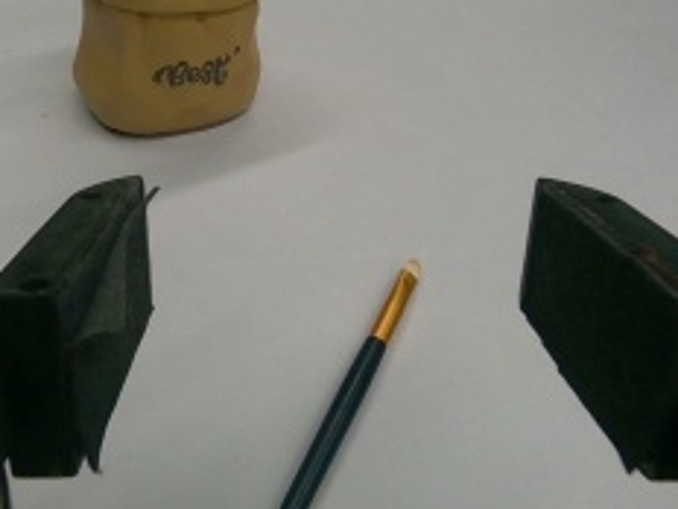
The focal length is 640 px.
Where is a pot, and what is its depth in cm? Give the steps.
Position in the image: (170, 24)
Opposite edges: (83, 0), (258, 0)
Span in pixels = 258 - 83 = 175 px
Real span ≈ 7.2 cm
Depth = focal length × real span / span in pixels = 640 × 7.2 / 175 = 26.3 cm
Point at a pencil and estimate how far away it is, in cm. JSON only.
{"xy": [355, 399], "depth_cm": 19.0}
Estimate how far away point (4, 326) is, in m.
0.069
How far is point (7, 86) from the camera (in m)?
0.305
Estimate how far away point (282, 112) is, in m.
0.312
